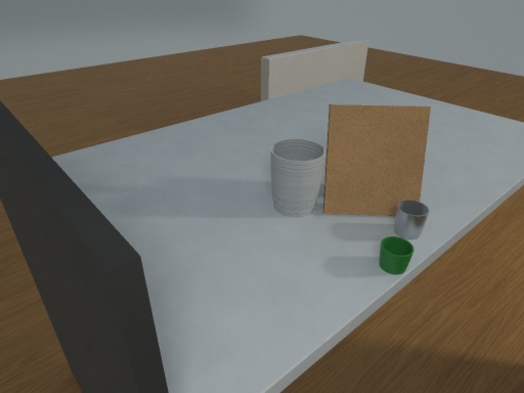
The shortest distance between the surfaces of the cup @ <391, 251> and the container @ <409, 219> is 50 millimetres.
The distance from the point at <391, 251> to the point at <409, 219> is 65 millimetres.
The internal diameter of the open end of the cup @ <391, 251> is 42 millimetres.
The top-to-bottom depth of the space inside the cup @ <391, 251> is 34 millimetres.
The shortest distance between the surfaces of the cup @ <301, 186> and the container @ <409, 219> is 135 millimetres.
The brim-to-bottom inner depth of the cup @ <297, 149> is 108 millimetres.
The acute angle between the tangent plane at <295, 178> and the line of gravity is 2°.
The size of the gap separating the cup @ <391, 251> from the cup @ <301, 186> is 150 millimetres.
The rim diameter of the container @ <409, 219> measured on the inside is 47 millimetres.
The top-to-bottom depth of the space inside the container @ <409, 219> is 47 millimetres.
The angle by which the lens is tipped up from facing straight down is 58°.
